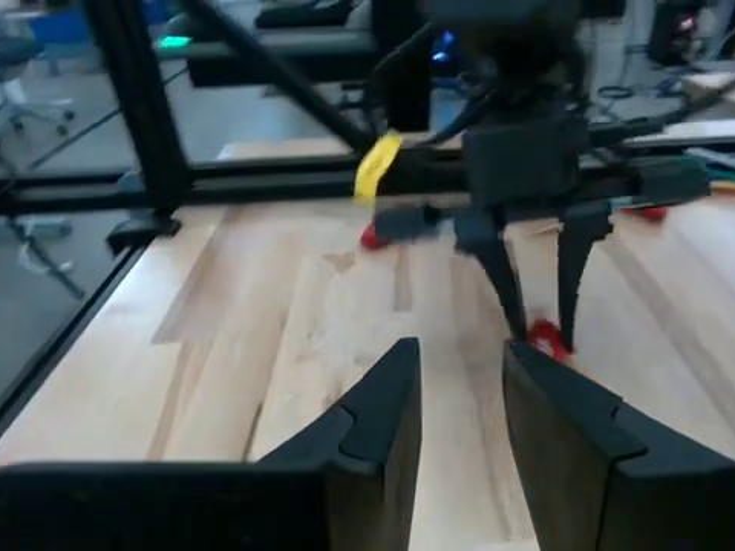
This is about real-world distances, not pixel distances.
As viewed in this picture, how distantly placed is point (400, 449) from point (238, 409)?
23.4cm

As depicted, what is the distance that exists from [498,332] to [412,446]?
0.25 m

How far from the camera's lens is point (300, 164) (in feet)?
1.75

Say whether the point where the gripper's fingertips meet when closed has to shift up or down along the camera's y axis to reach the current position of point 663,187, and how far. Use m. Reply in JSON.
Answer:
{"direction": "up", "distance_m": 0.064}

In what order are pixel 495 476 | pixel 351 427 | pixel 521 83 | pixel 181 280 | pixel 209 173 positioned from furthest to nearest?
pixel 209 173, pixel 181 280, pixel 521 83, pixel 495 476, pixel 351 427

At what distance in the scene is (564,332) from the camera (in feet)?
0.92

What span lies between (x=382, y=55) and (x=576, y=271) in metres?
0.57

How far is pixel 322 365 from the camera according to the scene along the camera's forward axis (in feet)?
1.01

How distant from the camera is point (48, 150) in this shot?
309.2cm

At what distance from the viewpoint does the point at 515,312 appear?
0.29 meters

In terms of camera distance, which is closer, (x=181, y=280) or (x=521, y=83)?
(x=521, y=83)

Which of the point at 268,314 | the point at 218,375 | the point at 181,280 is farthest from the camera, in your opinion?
the point at 181,280

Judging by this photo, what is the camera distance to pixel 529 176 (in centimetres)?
24.3

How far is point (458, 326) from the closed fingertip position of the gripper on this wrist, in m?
0.22

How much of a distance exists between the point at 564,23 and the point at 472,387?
0.636 feet

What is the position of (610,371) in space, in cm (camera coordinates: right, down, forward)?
(14.3, 5.6, 27.7)

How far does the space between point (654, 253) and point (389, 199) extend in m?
0.25

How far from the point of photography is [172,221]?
47.7cm

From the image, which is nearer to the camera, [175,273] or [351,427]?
[351,427]

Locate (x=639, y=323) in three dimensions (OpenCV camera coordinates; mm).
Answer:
(179, 32, 308)

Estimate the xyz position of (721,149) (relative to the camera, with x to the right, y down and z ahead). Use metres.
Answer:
(0.388, -0.139, 0.502)

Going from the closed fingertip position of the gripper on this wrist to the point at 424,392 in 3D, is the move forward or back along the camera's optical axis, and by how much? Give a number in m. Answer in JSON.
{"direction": "forward", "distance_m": 0.172}

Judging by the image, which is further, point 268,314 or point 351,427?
point 268,314

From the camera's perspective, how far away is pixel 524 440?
8.5 centimetres

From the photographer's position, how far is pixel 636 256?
1.221 ft

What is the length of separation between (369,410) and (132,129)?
462 millimetres

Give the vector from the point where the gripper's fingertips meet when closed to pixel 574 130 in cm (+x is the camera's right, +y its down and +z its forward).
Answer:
(7.6, -8.7, 11.7)
